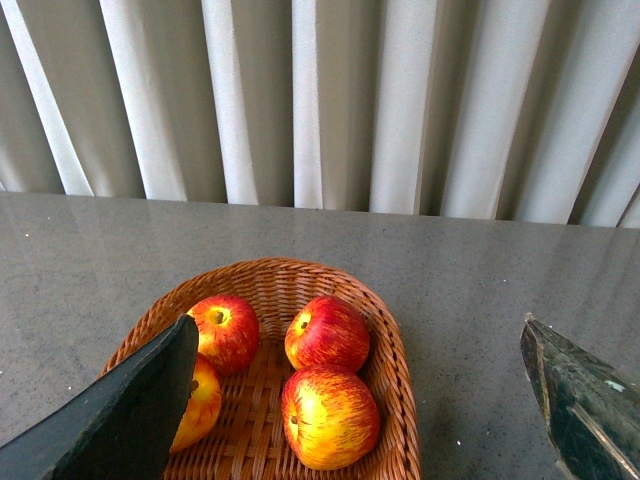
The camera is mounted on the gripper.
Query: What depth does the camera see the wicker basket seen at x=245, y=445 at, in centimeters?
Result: 31.4 cm
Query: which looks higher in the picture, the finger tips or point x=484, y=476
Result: the finger tips
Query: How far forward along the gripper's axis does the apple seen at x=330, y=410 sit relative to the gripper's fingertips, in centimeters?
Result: 9.7 cm
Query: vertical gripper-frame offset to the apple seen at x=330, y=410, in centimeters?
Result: 15.9 cm down
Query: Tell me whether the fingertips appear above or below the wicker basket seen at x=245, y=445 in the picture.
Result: above
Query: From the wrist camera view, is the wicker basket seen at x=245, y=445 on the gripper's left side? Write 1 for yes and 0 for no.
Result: 1
